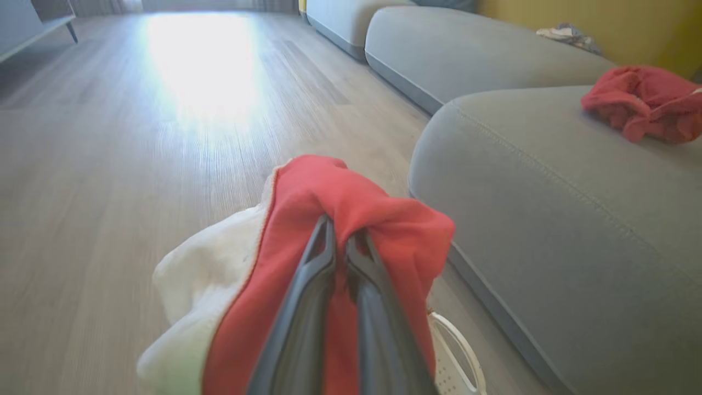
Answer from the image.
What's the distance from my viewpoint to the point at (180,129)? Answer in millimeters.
1004mm
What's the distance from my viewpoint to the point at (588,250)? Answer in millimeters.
325mm
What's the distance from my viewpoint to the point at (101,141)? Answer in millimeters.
917mm
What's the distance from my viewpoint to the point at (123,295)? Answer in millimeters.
531mm
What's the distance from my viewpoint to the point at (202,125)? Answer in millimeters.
1034mm
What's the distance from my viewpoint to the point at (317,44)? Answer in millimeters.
2014mm
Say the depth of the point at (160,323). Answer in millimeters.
498mm
